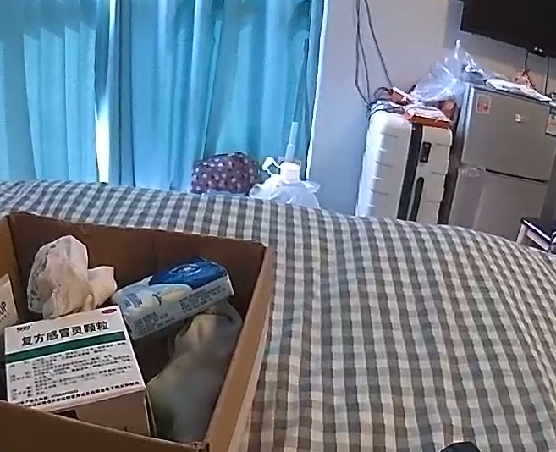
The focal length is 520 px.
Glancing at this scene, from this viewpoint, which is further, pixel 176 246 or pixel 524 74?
pixel 524 74

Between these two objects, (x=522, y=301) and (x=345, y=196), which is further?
(x=345, y=196)

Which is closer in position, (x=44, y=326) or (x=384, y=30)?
(x=44, y=326)

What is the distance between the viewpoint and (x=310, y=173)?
231.9 centimetres

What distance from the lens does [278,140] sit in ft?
7.83

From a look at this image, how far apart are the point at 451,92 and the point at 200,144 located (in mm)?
1145

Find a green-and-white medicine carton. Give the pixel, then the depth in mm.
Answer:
(70, 361), 266 mm

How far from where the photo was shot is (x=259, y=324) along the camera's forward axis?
1.078 ft

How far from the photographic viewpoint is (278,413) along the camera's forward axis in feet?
1.21

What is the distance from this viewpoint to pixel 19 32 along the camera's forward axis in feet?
4.45

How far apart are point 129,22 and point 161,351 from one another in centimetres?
214.0

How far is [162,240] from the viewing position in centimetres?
38.1

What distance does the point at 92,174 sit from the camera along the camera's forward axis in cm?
223.4

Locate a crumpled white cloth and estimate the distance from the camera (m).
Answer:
[62, 272], 0.305 m

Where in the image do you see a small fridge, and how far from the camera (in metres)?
(504,154), 1.826 metres

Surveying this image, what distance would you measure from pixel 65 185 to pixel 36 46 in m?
1.12

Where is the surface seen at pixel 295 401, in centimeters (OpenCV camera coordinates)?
(1.5, 13.2, 38.0)

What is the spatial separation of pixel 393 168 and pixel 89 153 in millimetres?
1276

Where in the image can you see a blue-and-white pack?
[176, 294]

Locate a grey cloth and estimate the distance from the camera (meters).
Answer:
(197, 370), 0.318 meters

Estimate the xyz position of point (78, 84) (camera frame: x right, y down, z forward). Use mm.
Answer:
(-776, -583, 1927)

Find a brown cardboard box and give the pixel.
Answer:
(66, 442)

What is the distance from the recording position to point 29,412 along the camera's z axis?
213 millimetres
